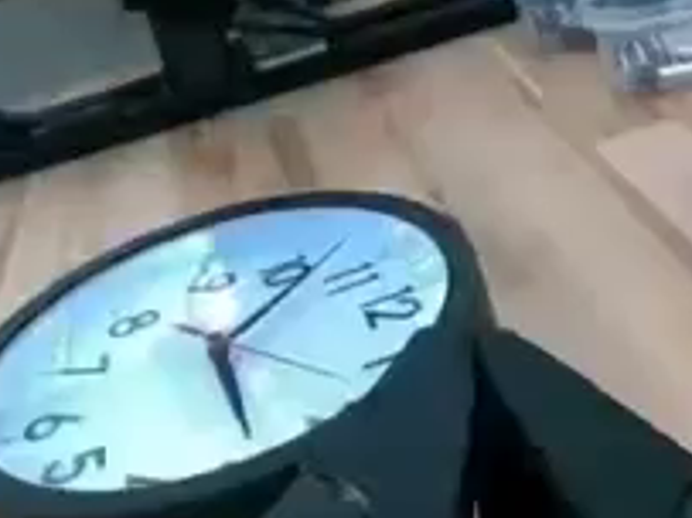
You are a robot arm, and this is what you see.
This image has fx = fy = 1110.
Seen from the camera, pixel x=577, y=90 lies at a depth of 57.2 cm.
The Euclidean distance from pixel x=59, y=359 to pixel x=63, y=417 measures 3.5 cm.
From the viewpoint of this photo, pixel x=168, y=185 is 61.7 cm away.
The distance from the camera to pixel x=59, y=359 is 40.7 cm.
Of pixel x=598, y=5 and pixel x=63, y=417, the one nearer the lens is pixel x=63, y=417.
